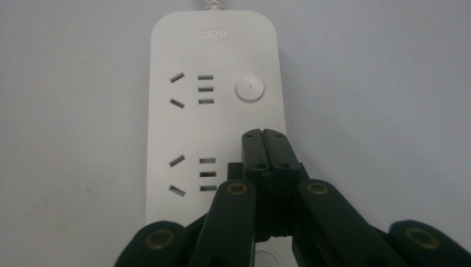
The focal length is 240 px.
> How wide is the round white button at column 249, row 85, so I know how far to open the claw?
0.014 m
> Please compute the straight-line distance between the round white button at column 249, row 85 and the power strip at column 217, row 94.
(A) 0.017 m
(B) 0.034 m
A
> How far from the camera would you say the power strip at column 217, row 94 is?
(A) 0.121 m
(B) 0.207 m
A
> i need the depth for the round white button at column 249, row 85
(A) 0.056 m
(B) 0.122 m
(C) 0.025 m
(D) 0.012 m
B
